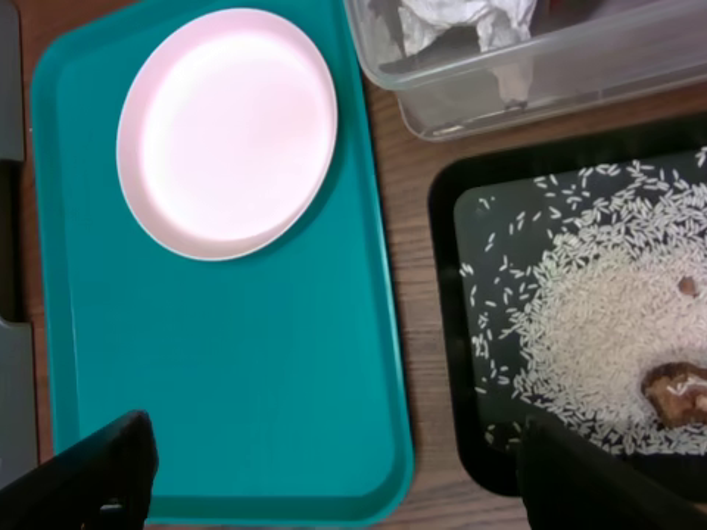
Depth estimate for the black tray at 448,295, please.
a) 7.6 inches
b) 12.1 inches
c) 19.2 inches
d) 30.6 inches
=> b) 12.1 inches
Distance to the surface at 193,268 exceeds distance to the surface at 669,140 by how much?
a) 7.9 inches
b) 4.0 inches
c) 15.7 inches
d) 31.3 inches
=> b) 4.0 inches
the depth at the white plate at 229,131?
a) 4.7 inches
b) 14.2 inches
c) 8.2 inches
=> b) 14.2 inches
